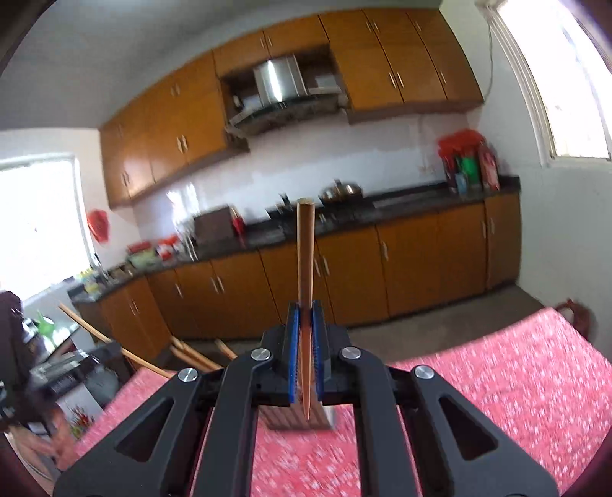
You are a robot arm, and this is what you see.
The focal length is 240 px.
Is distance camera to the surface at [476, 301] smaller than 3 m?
yes
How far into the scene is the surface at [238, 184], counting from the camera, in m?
2.00 m
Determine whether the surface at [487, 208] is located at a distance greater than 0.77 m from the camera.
yes
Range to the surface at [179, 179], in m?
2.01 m
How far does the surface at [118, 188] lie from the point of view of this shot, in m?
1.78 m
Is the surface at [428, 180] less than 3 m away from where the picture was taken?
yes
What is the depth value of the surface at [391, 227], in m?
1.36 m
